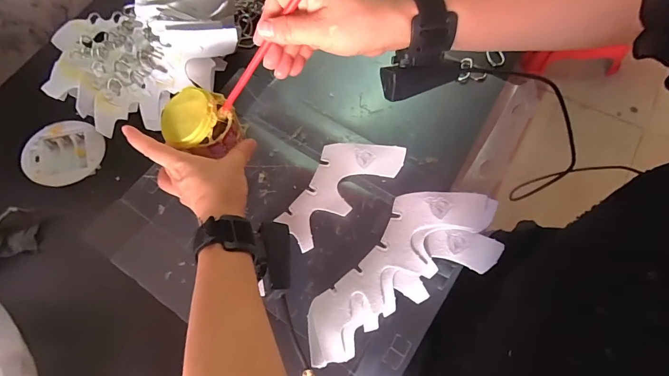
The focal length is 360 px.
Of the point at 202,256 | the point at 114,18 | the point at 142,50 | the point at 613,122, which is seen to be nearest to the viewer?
the point at 202,256

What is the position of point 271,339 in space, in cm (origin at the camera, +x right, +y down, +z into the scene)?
(-4.6, 10.9, 26.1)

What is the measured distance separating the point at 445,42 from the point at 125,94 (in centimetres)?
38.4

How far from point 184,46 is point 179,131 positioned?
0.441ft

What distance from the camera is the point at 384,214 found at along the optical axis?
1.306ft

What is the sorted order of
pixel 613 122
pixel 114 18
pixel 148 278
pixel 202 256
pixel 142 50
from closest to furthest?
pixel 202 256
pixel 148 278
pixel 142 50
pixel 114 18
pixel 613 122

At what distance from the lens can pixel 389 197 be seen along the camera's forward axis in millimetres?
407

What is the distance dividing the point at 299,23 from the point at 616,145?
150.4 cm

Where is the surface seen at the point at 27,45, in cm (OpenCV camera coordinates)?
(-52.2, -24.3, 61.8)

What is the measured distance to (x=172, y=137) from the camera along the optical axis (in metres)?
0.37

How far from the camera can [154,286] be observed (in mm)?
377

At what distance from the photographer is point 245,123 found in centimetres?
45.7

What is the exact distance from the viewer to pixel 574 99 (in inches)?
52.27

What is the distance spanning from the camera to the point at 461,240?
1.211ft

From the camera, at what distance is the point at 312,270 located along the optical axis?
382mm

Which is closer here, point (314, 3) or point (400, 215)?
point (314, 3)

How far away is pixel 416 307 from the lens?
0.35 meters

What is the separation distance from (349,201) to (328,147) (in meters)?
0.07

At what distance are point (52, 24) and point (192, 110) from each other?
1.600 ft

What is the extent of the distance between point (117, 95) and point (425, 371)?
1.652ft

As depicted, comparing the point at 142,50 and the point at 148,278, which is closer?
the point at 148,278

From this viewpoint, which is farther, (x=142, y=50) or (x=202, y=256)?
(x=142, y=50)

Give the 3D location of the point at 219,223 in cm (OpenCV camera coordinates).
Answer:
(-9.6, 3.0, 30.4)
